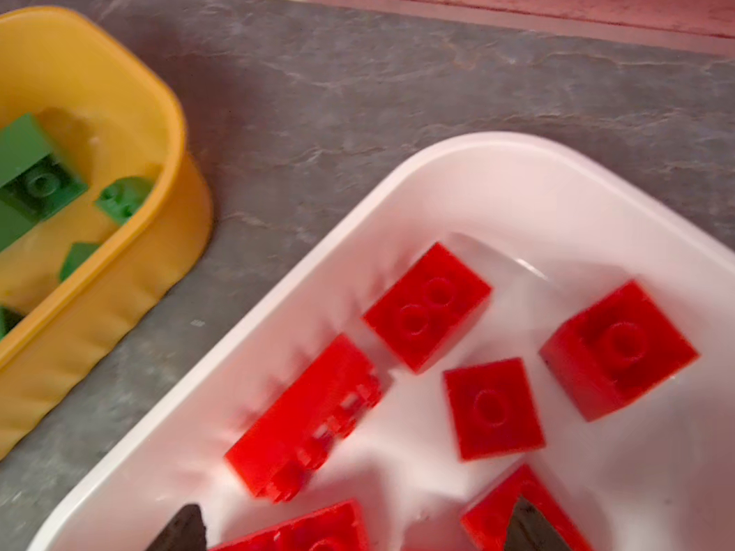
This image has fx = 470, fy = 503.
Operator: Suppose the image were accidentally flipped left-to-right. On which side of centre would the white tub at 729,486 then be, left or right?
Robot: left
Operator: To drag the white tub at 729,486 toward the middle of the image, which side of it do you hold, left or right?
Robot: left
